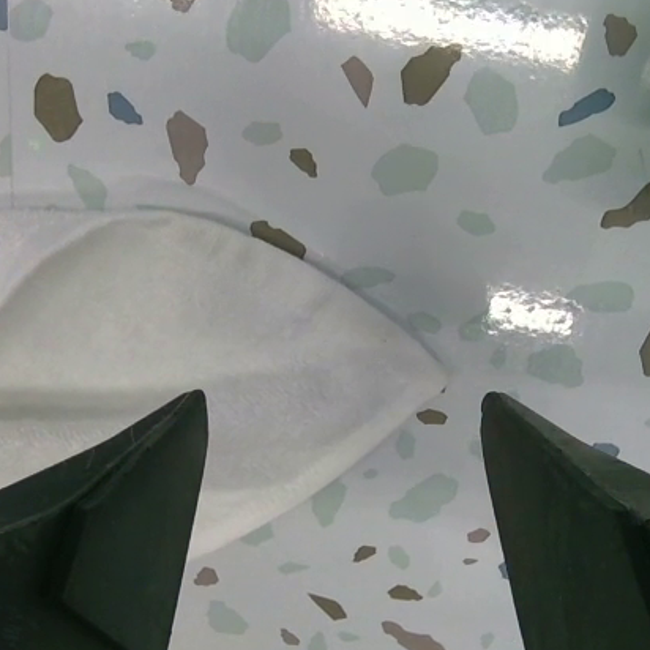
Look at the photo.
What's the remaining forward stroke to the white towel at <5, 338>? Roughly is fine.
around 5 cm

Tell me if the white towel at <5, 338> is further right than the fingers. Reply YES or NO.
NO

